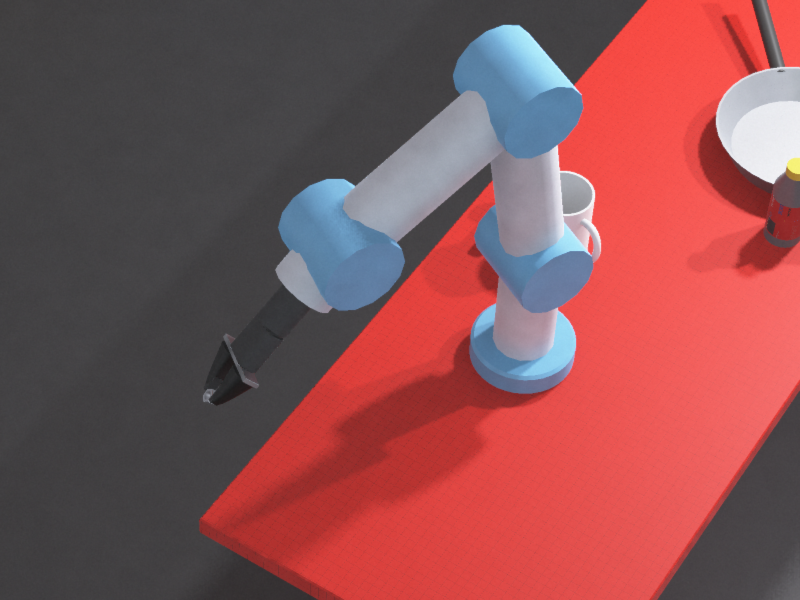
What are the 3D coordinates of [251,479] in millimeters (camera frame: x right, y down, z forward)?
(-181, 219, 2815)

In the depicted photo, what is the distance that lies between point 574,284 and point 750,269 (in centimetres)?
36.8

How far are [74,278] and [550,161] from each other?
4.947ft

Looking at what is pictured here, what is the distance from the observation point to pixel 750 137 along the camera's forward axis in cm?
321.9

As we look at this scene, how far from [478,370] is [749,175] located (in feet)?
1.65

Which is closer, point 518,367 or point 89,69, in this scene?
point 518,367

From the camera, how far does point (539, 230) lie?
2712 mm

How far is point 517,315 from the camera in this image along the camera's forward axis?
284.4cm

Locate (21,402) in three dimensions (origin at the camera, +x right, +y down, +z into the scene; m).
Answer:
(-0.617, 0.167, 3.767)

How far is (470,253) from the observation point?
3.07m

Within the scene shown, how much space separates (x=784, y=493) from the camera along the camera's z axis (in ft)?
12.14

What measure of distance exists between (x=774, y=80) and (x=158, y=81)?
1.40 m

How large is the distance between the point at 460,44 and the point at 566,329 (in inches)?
59.28

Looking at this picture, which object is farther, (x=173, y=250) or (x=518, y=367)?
(x=173, y=250)

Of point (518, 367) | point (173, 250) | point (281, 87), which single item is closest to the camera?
point (518, 367)

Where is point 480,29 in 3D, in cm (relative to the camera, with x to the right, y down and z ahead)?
(15.3, -51.3, 438.0)

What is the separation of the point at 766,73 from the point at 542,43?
1.15 metres

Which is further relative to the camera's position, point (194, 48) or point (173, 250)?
point (194, 48)

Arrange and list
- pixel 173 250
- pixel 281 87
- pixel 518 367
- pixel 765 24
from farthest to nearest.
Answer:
pixel 281 87, pixel 173 250, pixel 765 24, pixel 518 367

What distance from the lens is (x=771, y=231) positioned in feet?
10.11

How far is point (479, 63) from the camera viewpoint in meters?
2.54

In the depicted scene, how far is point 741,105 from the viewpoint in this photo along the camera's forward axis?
3.24 m

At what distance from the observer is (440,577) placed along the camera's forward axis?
273.3 centimetres
